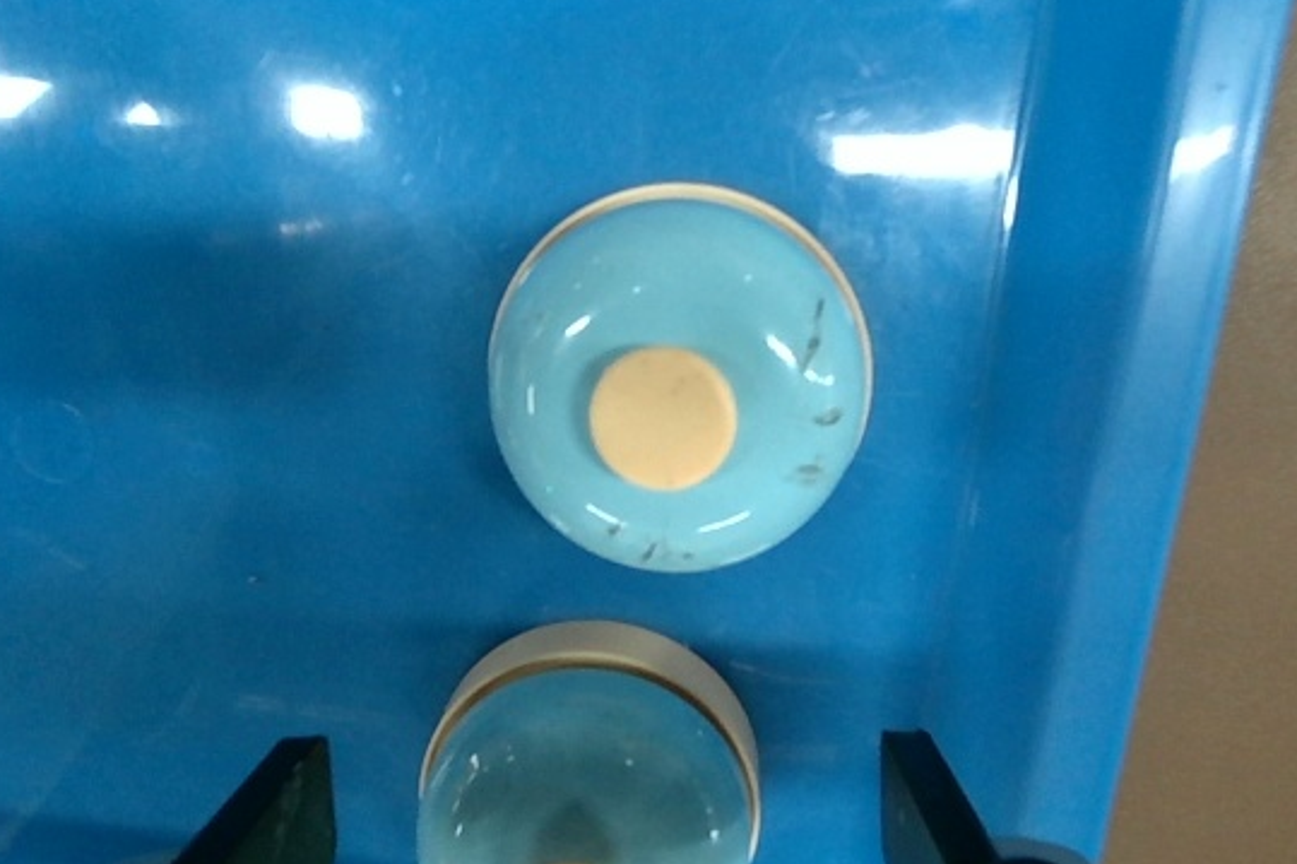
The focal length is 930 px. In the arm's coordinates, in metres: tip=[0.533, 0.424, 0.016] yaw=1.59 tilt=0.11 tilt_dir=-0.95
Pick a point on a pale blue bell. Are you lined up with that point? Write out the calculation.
Pale blue bell: at (593, 805)
Where the gripper would land: (605, 749)
Error right in the picture ~ 0.000 m
Error up in the picture ~ -0.001 m
Picture right, in the arm's axes = (cos(yaw), sin(yaw)) = (cos(1.59), sin(1.59)) = (-0.019, 1.000)
Picture up, in the arm's axes = (-sin(yaw), cos(yaw)) = (-1.000, -0.019)
Move = error right * picture right + error up * picture up = 0.000 * (-0.019, 1.000) + (-0.001) * (-1.000, -0.019) = (0.001, 0.000) m
New position = tip + move = (0.533, 0.424) + (0.001, 0.000) = (0.534, 0.424) m
Length of the move = sqrt(0.001**2 + 0.000**2) = 0.001 m
Lined up (within 0.02 m)? 0.001 < 0.02, so yes
